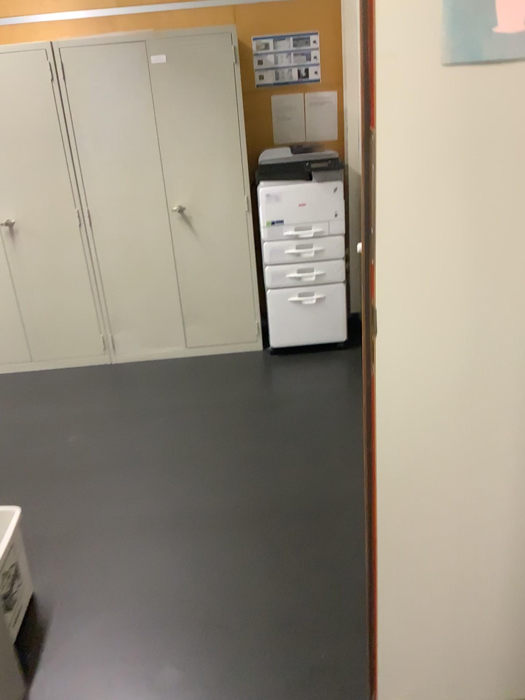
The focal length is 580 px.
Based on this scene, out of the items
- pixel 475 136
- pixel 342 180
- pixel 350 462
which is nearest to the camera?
pixel 475 136

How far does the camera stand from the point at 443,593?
1307mm

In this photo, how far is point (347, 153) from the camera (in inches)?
148

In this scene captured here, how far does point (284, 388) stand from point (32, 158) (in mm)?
1972

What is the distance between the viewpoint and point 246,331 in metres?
3.81

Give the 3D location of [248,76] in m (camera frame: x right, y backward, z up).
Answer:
(-0.08, -3.68, 1.69)

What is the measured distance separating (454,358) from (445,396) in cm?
8

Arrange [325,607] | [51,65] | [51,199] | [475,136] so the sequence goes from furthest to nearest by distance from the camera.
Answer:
1. [51,199]
2. [51,65]
3. [325,607]
4. [475,136]

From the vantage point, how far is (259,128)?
3828 mm

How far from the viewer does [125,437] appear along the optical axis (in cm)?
286

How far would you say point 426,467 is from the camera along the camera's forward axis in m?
1.18

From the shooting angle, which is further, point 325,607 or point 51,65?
point 51,65

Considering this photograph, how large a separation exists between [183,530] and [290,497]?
0.44 meters

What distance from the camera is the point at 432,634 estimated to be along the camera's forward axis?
1.35 m

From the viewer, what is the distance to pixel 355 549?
2000mm

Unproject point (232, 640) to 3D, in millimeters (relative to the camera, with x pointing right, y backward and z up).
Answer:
(-84, -1683, -866)

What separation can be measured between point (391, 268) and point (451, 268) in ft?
0.36

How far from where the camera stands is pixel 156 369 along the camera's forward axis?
3.66m

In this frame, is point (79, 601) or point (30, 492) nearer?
point (79, 601)

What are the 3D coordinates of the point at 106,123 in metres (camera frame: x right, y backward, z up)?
(-0.88, -3.31, 1.25)

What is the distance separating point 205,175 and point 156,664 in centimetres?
263

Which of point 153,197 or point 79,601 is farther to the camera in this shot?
point 153,197

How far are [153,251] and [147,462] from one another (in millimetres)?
1466
